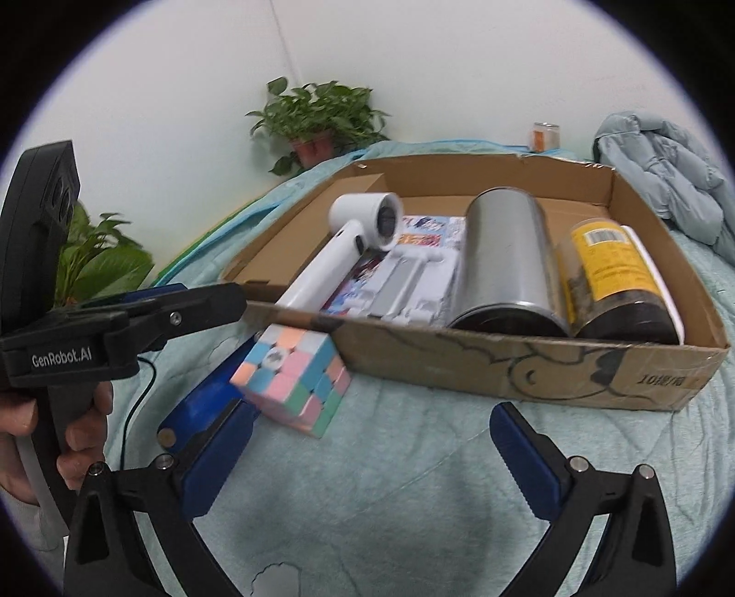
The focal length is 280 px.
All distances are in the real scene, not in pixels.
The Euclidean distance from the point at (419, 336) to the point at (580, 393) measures 114mm.
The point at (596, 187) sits 290mm from the camera.
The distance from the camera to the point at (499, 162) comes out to 347mm.
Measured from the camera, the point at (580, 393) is 138mm away.
